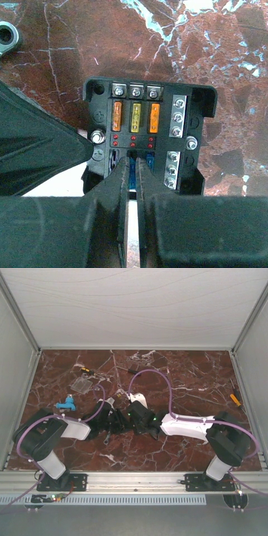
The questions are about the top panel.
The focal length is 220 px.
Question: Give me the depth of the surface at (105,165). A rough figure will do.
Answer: 16 centimetres

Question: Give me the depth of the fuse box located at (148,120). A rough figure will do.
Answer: 15 centimetres

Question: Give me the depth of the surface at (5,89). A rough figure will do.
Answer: 10 centimetres

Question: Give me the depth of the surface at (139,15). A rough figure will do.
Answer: 16 centimetres

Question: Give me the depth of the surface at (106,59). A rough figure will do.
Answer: 17 centimetres

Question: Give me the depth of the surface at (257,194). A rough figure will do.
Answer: 19 centimetres

